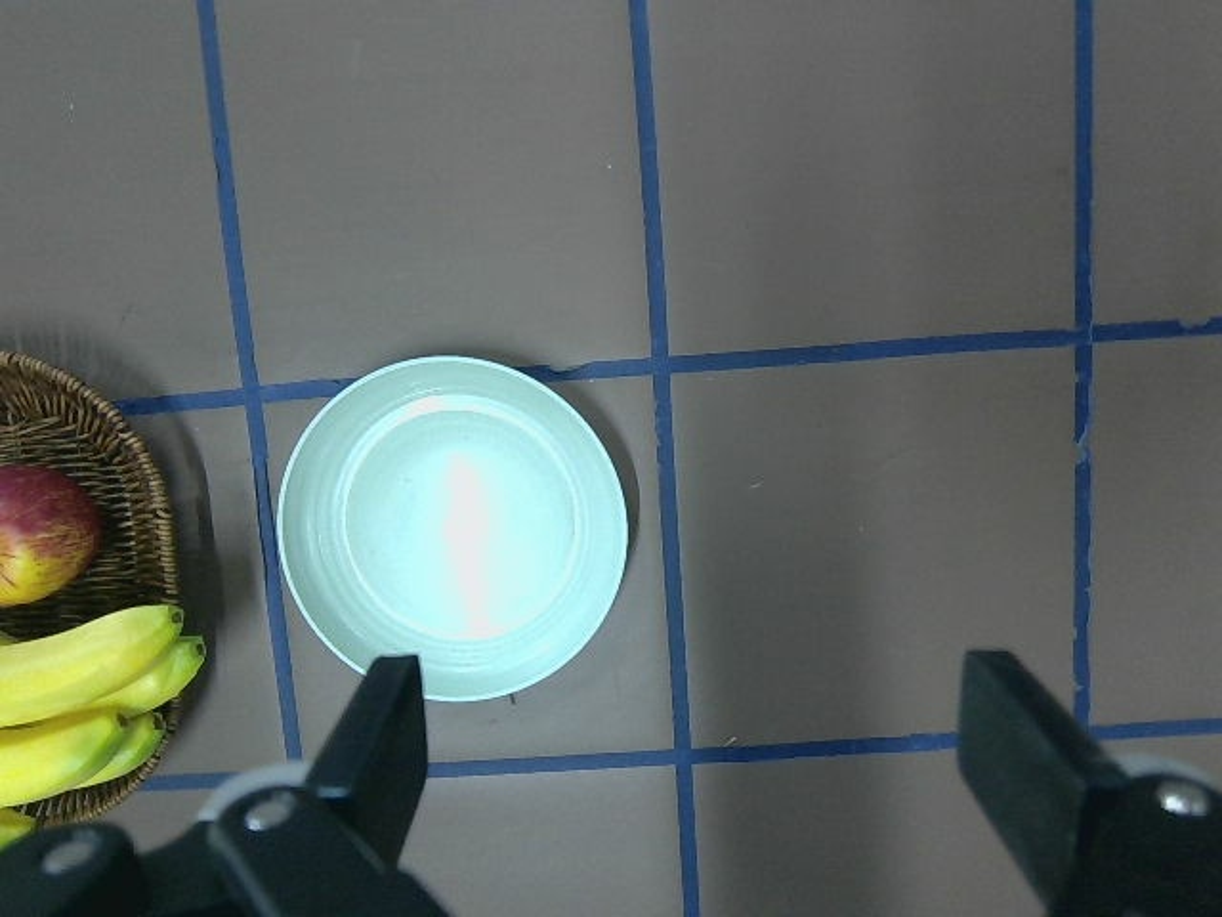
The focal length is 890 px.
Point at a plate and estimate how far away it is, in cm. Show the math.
Position in the image: (451, 520)
Edges: (288, 464), (617, 588)
Span in the image = √((617 − 288)² + (588 − 464)²) = 352 px
Physical span ≈ 19.7 cm
Distance from the camera = focal length × physical span / span in the image = 890 × 19.7 / 352 = 49.8 cm
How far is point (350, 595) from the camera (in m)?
0.521
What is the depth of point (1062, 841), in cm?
11.0
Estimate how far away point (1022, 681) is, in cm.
13.0
